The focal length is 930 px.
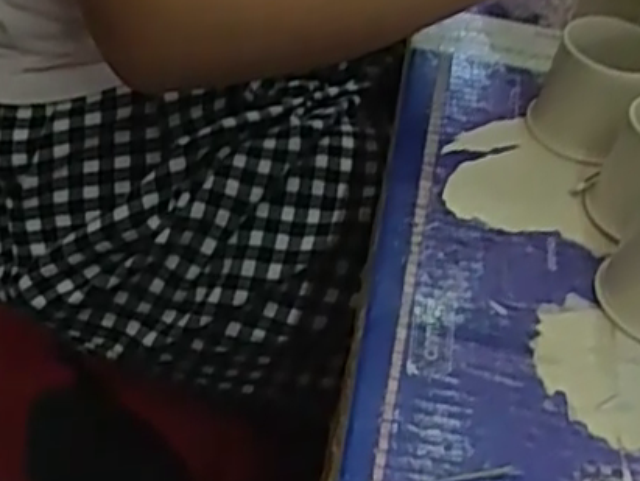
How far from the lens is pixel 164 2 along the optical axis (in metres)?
0.471

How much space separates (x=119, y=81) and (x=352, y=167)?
14.9 centimetres

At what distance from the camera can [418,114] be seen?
18.39 inches

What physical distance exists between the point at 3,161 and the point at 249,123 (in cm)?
14.8

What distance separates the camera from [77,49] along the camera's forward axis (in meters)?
0.543

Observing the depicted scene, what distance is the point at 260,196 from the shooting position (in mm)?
547

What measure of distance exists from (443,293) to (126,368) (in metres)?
0.420

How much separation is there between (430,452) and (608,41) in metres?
0.234

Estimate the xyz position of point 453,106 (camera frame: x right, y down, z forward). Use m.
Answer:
(0.068, -0.068, 0.477)

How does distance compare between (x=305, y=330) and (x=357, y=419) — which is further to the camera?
(x=305, y=330)

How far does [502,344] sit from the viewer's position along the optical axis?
0.361 m

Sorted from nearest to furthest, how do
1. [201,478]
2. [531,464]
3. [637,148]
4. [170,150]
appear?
[531,464]
[637,148]
[170,150]
[201,478]

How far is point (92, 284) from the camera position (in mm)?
542

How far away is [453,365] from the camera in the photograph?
351mm

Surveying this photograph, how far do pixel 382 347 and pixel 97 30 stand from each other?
11.22 inches

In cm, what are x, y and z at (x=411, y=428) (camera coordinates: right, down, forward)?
(3.2, 6.6, 32.7)

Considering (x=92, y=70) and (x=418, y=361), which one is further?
(x=92, y=70)

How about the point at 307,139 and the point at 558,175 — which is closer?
the point at 558,175

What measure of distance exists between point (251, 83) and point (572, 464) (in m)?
0.325

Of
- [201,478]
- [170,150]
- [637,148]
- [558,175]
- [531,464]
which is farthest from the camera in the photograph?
[201,478]

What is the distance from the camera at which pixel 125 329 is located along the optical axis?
56.5 cm

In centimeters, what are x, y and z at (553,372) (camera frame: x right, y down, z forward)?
(8.8, 5.0, 35.1)

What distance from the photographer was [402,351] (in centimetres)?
34.9
